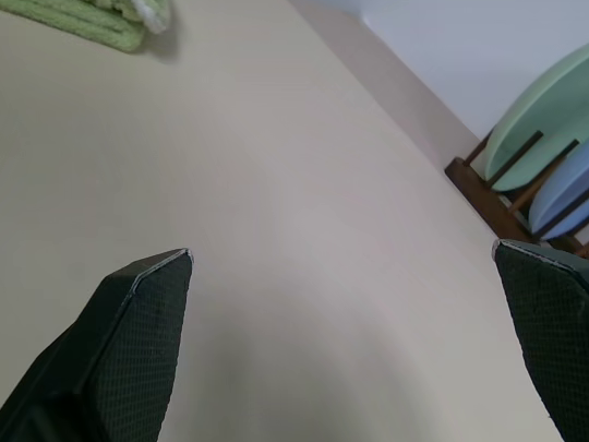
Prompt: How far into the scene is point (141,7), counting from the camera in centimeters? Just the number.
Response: 33.3

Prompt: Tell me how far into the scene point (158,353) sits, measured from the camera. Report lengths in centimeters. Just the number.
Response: 7.8

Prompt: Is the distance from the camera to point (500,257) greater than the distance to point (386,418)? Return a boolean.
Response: False

